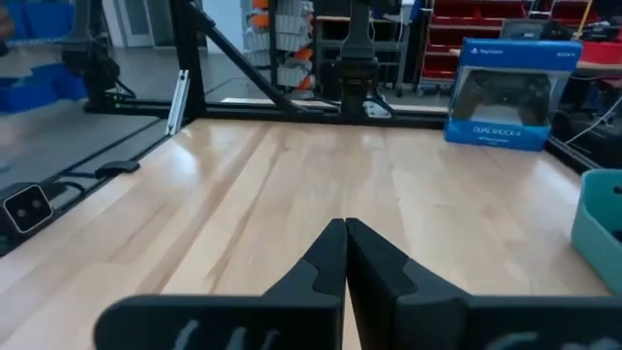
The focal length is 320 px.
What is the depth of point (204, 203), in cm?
41.0
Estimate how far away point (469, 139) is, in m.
0.59
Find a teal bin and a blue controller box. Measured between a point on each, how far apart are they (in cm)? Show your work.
Teal bin: at (597, 225), depth ≈ 29.5 cm
Blue controller box: at (515, 72), depth ≈ 52.7 cm
Offset across the image ≈ 23.4 cm
Depth offset = 52.7 - 29.5 = 23.2 cm
Distance = √(offset across the image² + depth offset²) = √(23.4² + 23.2²) = 33.0 cm
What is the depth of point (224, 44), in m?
0.63
